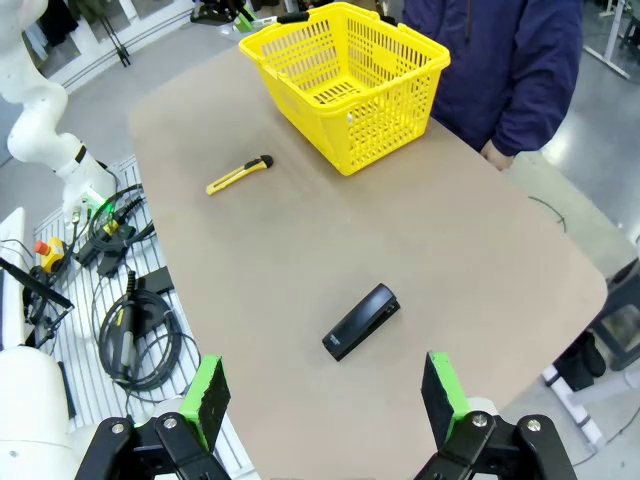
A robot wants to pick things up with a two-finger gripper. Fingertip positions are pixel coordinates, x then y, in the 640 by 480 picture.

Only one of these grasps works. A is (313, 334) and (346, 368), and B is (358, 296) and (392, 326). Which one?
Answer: B

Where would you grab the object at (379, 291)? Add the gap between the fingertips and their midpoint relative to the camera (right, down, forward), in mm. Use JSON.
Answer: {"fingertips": [[348, 306], [383, 333]], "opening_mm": 62, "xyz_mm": [61, 97, 483]}

